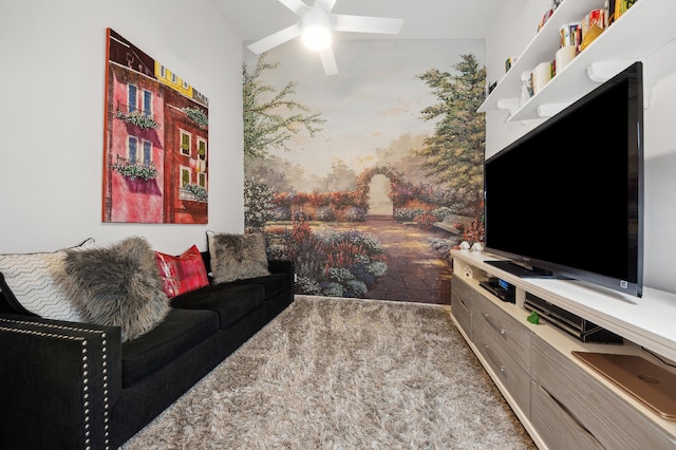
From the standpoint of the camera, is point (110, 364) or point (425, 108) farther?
point (425, 108)

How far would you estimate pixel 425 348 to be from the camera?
225cm

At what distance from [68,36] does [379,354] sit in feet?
9.39

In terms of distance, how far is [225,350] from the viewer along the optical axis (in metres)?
2.02

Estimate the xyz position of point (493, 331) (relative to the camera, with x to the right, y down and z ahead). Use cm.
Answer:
(94, 64, 175)

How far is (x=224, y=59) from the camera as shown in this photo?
3.40m

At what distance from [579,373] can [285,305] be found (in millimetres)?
2635

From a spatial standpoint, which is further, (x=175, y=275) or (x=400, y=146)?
(x=400, y=146)

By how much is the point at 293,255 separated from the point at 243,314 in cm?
161

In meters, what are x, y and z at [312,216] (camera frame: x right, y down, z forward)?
(-0.33, -0.12, 3.74)

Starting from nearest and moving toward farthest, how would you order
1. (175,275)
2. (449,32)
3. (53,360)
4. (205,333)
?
(53,360) → (205,333) → (175,275) → (449,32)

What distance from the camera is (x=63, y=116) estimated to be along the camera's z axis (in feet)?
5.63

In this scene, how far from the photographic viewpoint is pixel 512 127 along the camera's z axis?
2648mm

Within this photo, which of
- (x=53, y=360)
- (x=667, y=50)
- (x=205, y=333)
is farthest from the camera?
(x=205, y=333)

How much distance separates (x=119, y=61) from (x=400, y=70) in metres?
2.83

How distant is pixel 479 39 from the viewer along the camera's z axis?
340 centimetres

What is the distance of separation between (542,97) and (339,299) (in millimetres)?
2808

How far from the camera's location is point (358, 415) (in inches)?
58.1

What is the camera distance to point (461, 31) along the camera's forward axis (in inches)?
130

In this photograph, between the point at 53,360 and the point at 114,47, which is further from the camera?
the point at 114,47

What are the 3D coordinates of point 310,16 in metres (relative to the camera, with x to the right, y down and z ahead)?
(-0.21, -1.55, 2.16)

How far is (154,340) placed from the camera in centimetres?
143

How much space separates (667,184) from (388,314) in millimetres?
2312
